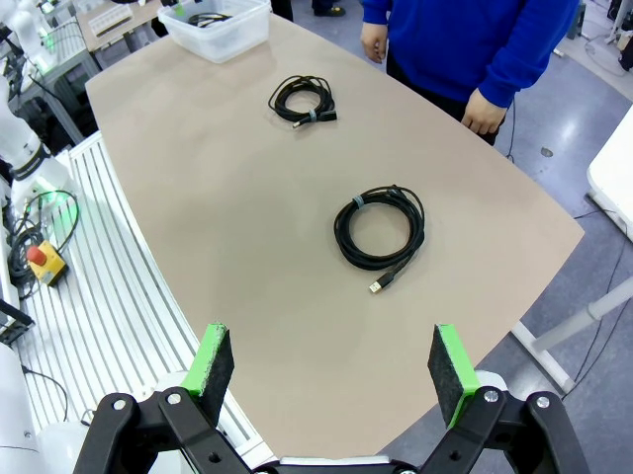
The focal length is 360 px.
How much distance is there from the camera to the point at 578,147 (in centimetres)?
175.8

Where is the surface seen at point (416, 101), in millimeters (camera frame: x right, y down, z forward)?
(199, -289, 675)

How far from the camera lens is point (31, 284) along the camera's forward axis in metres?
0.690

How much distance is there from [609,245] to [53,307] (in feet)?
7.423

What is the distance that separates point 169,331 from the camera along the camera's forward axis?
0.621 meters

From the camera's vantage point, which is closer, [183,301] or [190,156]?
[183,301]

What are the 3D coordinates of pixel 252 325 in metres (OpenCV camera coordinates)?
(-0.091, 0.113, 0.469)

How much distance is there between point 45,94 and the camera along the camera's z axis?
143.1 cm

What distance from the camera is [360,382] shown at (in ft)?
1.386

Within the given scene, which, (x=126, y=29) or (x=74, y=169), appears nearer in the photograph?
(x=74, y=169)

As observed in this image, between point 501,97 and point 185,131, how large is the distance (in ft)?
2.283

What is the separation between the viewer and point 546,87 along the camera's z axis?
2065 millimetres

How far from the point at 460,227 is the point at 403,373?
241 millimetres

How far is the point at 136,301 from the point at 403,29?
881mm

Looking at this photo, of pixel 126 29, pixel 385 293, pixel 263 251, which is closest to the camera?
pixel 385 293

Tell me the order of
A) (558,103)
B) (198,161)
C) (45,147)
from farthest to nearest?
(558,103) > (45,147) > (198,161)

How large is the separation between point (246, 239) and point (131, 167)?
0.325m

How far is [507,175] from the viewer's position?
1.868 ft

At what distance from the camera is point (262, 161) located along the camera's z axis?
0.616m

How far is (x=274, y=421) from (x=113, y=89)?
92.7 cm

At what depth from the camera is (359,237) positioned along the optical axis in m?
0.526

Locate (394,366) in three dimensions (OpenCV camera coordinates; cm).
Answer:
(9.5, 15.9, 42.9)

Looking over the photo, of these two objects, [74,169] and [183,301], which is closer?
[183,301]
